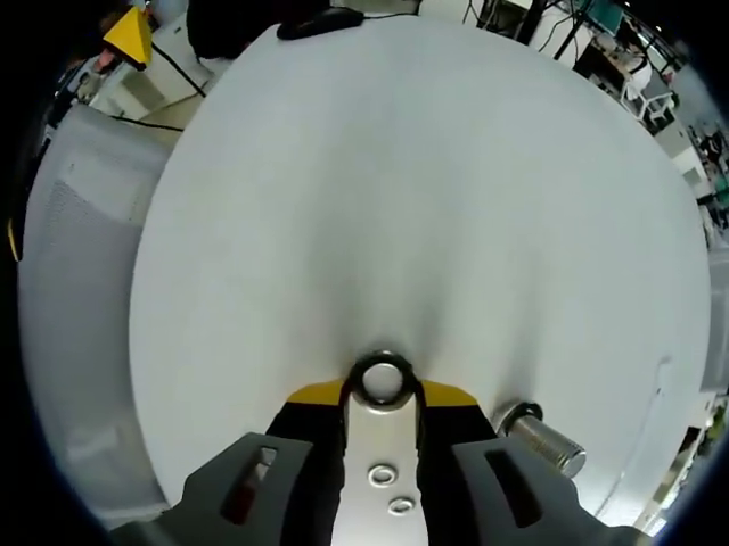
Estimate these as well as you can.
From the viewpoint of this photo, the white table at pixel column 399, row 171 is 13.6 cm away.
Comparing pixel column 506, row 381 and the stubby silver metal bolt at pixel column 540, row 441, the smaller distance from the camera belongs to the stubby silver metal bolt at pixel column 540, row 441.
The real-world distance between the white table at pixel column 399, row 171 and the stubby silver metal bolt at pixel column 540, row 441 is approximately 16.6 cm.
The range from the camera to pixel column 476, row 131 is 14.0 cm.
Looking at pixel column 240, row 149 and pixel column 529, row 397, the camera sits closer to pixel column 529, row 397.
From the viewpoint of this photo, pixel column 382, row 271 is 12.7 cm away.
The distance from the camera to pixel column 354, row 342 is 12.3 cm.
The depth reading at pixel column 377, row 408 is 11.5 cm.
